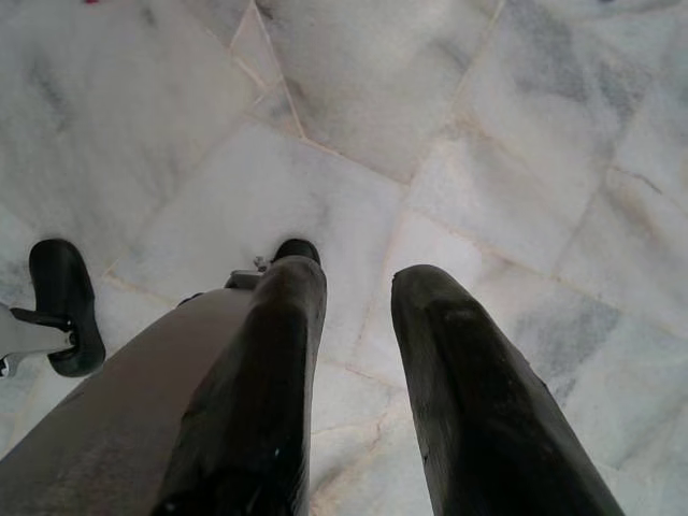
Is the surface at x=167, y=237 more distant from the camera than 0.2 metres?
Answer: yes
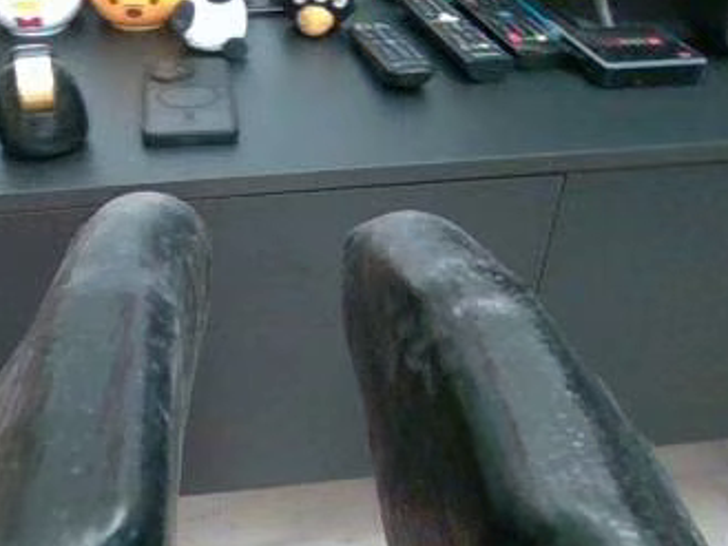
Is the surface at x=147, y=334 more distant from the camera than 0.03 metres?
Answer: yes
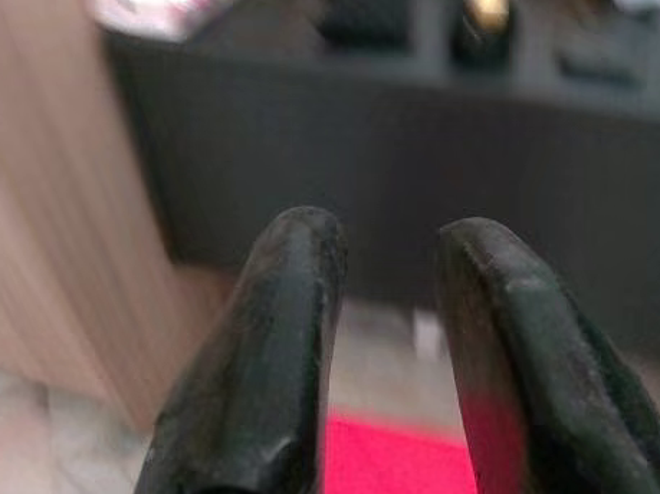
Is the surface at x=26, y=267 more distant from the camera than 0.4 metres?
Answer: yes
